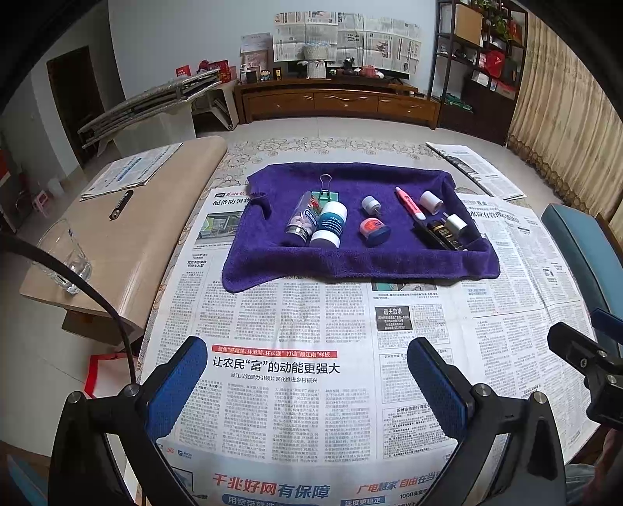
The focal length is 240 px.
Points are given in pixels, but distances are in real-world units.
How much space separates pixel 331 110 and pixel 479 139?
160.9 centimetres

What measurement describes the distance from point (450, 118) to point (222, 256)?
8.265 feet

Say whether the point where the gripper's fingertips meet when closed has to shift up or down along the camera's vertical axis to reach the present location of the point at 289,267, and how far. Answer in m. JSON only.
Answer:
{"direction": "up", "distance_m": 0.039}

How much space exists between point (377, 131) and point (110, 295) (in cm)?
194.9

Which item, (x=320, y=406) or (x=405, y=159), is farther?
(x=405, y=159)

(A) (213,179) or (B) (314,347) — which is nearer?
(B) (314,347)

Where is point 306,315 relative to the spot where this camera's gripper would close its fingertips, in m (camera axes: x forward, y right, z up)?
(0.127, -0.001, -0.014)

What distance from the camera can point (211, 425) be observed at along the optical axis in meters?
0.186

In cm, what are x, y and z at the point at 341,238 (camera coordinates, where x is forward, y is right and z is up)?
(31.9, 4.6, 4.4)

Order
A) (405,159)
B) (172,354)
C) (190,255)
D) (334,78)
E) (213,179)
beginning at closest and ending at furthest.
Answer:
(172,354) < (190,255) < (213,179) < (405,159) < (334,78)

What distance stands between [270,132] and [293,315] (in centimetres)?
177.1

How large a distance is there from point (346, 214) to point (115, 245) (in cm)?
35.1

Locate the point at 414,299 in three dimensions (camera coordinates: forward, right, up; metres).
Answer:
(0.264, 0.127, -0.034)

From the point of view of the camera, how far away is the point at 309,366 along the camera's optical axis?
8.84 inches

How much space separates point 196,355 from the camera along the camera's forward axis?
0.097 metres

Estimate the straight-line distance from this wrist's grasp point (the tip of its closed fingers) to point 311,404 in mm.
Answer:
115

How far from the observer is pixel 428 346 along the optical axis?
0.306ft

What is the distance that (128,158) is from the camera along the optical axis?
18.96 inches

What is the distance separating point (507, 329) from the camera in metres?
0.228

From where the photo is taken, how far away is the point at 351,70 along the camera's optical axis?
143.1 centimetres

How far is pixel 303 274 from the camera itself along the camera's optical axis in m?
0.287

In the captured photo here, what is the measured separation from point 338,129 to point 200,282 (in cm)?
175.8

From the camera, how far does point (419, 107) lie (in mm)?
1604

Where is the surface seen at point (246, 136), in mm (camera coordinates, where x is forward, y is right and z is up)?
(1604, -476, 1049)

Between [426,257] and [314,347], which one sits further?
[426,257]

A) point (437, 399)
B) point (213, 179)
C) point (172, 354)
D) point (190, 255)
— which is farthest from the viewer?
point (213, 179)

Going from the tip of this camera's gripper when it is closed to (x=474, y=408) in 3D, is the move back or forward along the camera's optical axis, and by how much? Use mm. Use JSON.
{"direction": "back", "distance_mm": 75}
